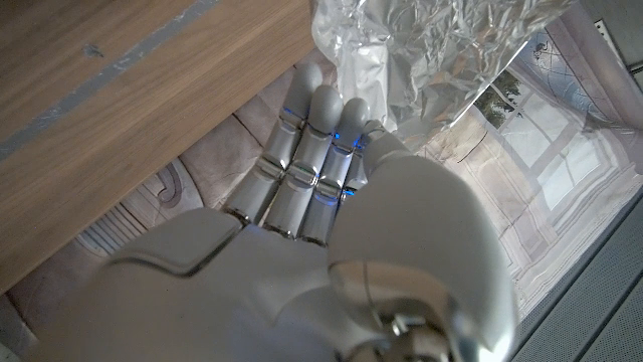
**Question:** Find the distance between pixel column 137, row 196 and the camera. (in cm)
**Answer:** 50.4 cm

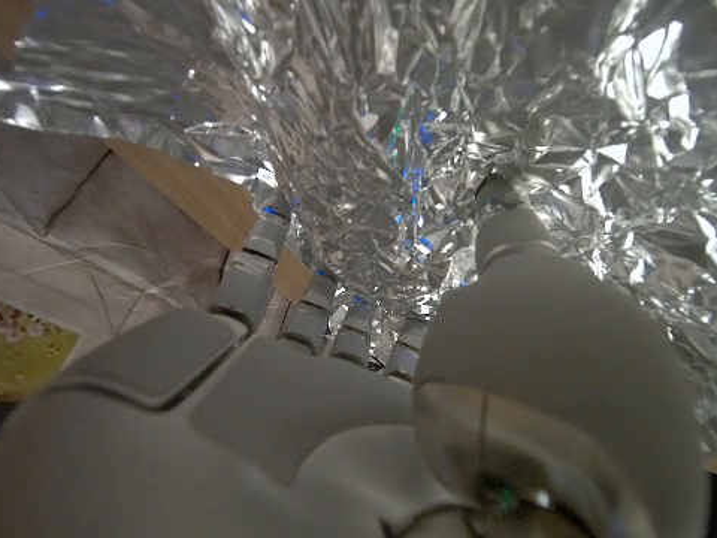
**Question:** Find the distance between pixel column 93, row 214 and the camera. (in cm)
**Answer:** 35.6 cm

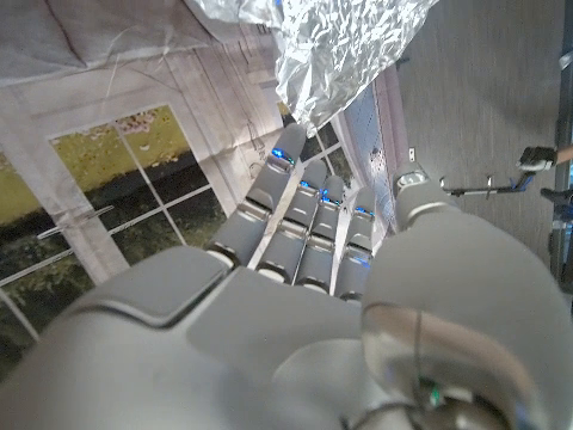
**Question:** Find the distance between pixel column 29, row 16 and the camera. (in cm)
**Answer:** 37.3 cm

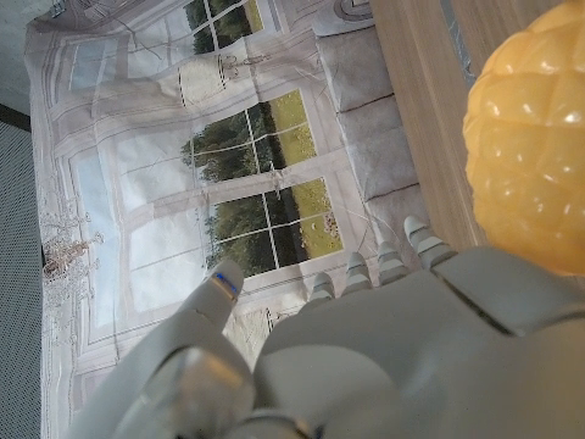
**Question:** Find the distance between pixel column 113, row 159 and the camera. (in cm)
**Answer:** 62.2 cm

